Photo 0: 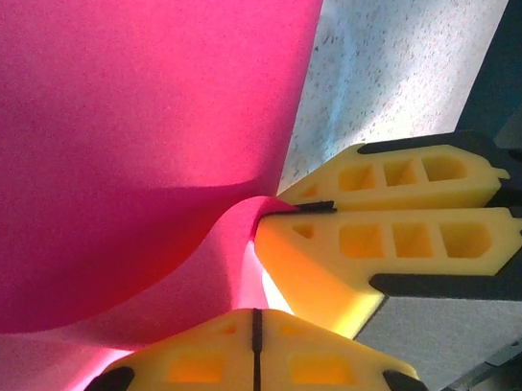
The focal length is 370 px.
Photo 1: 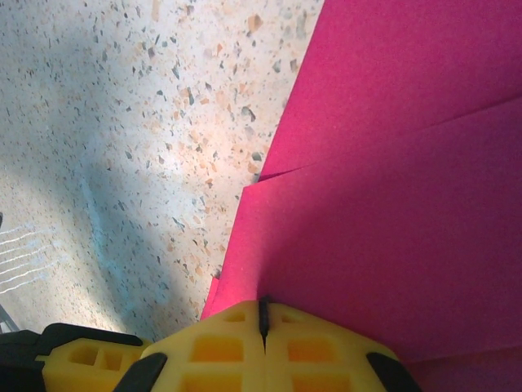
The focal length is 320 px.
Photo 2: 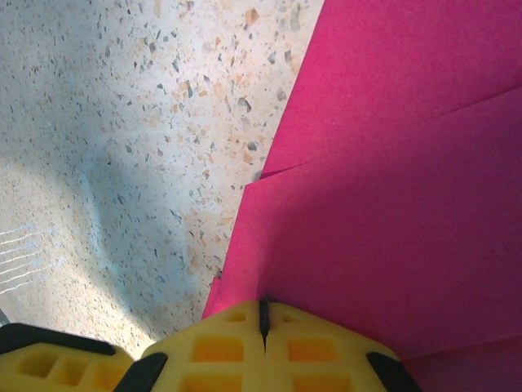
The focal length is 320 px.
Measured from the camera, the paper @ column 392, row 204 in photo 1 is 2.4 inches away.
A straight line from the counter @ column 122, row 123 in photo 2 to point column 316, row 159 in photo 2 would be 3.4 inches long.
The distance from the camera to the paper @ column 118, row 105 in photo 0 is 2.4 inches.
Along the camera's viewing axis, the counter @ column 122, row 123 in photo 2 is 4.8 inches out.
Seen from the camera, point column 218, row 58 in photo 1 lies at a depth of 3.1 inches.
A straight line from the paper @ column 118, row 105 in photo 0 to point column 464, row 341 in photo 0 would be 3.5 inches long.
